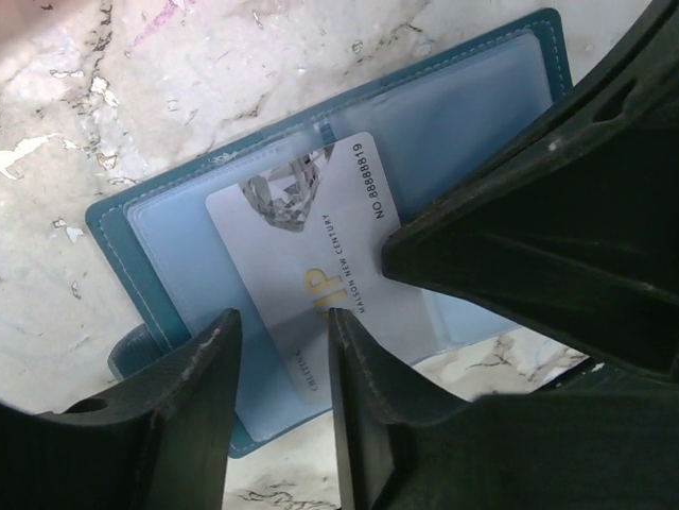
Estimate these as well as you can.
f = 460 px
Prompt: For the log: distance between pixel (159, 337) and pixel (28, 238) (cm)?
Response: Approximately 5.0 centimetres

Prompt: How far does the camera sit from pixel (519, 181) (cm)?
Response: Approximately 11.1 centimetres

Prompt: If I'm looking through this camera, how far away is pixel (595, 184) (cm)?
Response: Approximately 10.4 centimetres

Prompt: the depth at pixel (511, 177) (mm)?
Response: Approximately 111 millimetres

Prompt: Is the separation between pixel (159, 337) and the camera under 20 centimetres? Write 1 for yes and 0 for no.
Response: 1

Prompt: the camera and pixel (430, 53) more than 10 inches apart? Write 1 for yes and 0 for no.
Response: 0

